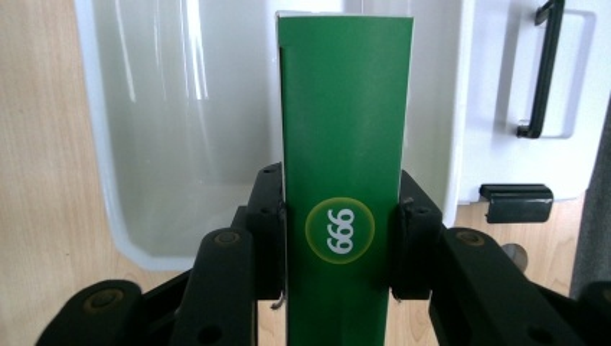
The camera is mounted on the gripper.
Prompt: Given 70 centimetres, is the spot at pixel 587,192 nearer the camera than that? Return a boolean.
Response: true

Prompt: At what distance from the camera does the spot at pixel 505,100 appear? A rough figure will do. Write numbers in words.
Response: twenty-seven centimetres

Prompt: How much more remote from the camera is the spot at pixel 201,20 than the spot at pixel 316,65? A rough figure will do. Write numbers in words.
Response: seventeen centimetres

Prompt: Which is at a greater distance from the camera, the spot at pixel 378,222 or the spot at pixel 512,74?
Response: the spot at pixel 512,74

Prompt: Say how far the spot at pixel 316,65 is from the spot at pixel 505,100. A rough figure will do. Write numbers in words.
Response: twenty-six centimetres

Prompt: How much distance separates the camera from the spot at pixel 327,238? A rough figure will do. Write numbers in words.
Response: eight centimetres

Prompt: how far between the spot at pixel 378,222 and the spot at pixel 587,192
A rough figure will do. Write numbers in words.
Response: thirty-eight centimetres

